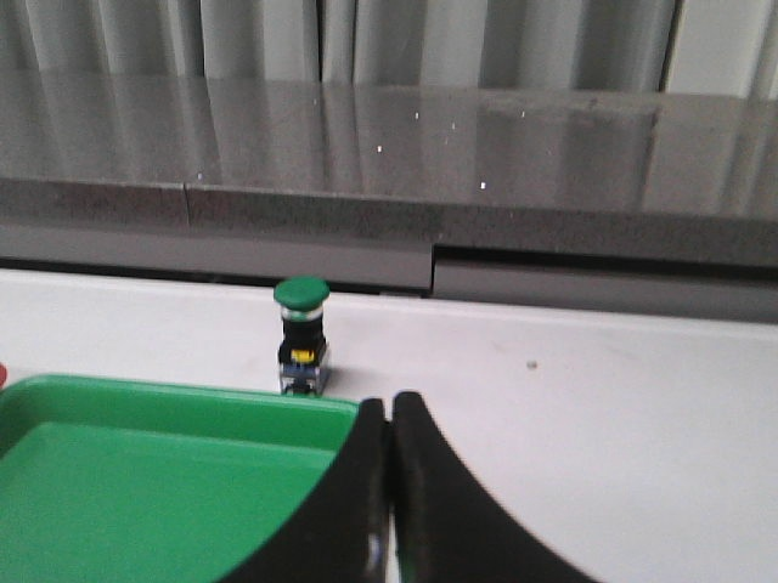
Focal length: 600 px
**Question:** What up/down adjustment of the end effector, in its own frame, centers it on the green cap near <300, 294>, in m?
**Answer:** Down by 0.080 m.

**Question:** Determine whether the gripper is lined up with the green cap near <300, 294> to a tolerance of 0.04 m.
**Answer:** No.

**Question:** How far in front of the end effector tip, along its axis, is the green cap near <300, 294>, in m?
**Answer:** 0.272 m.

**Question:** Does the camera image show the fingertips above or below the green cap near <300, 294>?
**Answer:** Below.

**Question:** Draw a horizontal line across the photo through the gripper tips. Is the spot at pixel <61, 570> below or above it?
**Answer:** Below.

